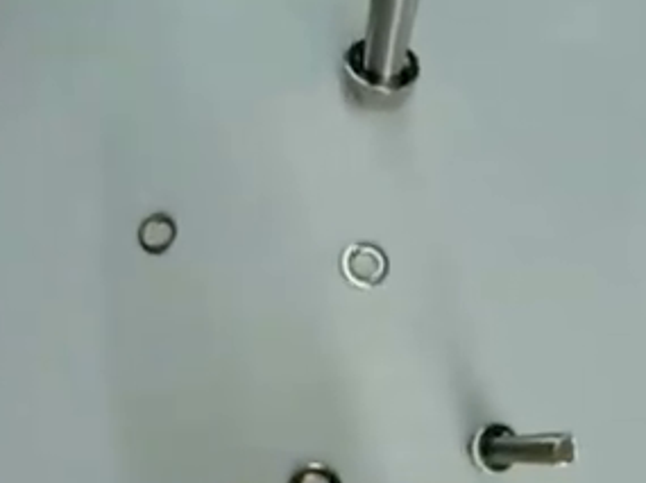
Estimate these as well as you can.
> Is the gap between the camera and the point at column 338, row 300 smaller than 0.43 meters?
Yes
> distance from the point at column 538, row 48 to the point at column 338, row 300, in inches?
Roughly 7.7 inches
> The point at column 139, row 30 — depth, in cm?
Roughly 24.6 centimeters
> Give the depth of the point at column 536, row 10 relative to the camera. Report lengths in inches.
Roughly 10.5 inches
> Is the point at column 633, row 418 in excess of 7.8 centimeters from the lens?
Yes
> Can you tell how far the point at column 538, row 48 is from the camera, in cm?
Roughly 25.0 centimeters
